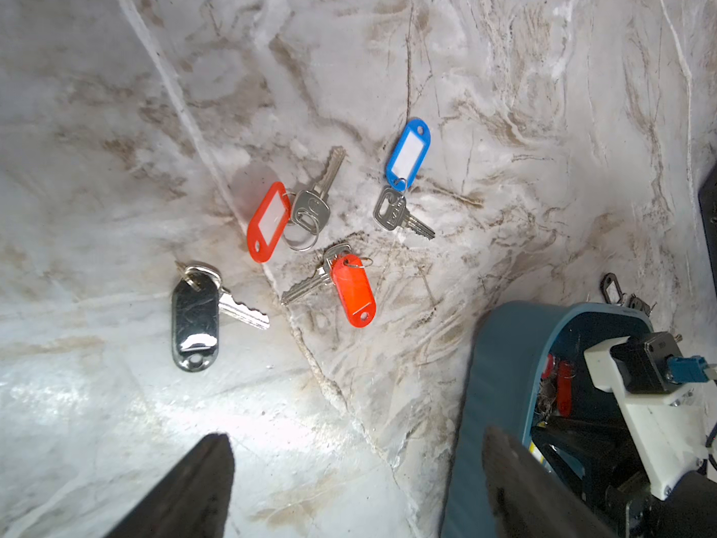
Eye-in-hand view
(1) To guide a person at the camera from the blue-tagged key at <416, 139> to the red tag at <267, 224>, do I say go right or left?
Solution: Left
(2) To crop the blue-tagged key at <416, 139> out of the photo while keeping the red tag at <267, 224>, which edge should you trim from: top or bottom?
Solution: Top
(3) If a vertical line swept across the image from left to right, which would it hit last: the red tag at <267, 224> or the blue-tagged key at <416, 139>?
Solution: The blue-tagged key
